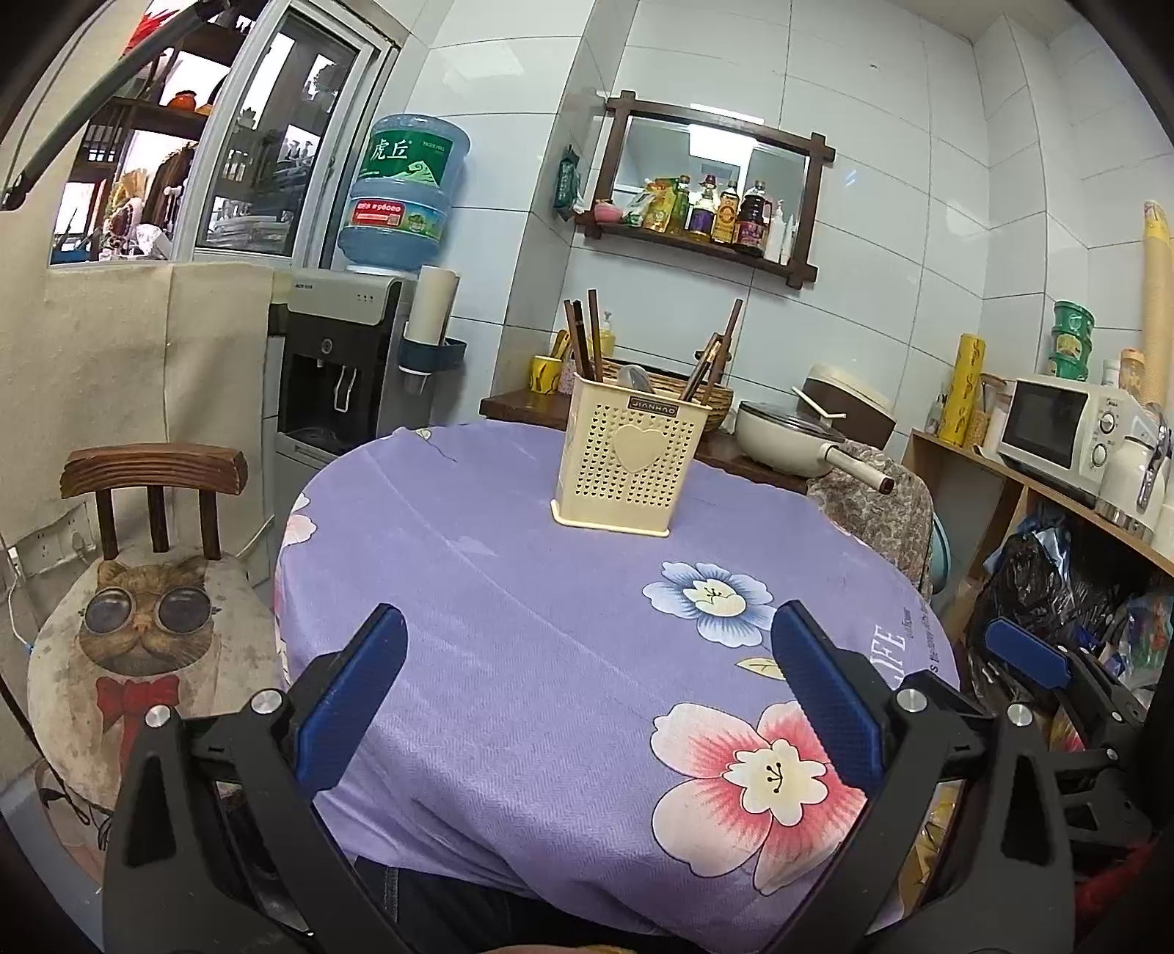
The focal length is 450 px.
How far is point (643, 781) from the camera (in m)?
0.193
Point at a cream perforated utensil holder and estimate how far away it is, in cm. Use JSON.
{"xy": [629, 445], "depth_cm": 46.2}
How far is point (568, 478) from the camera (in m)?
0.470
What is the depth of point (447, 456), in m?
0.589
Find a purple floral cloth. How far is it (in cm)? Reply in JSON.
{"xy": [593, 737], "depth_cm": 22.0}
